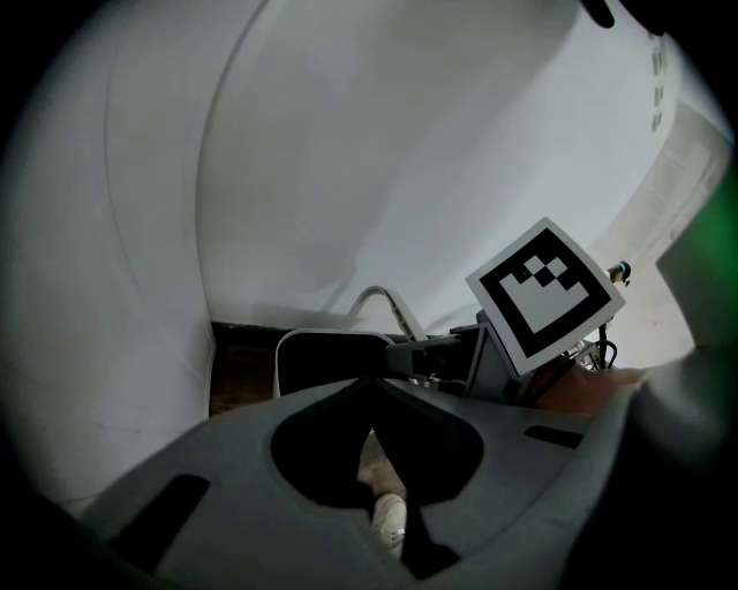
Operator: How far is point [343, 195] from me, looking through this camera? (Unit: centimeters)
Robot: 17.4 cm.
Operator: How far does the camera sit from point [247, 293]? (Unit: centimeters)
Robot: 23.9 cm.
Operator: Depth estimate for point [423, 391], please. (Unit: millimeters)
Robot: 86 mm.
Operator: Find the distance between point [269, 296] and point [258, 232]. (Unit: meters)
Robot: 0.120 m.
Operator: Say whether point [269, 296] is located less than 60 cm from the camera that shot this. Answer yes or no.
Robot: Yes.
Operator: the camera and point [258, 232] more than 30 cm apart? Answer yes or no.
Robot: No.
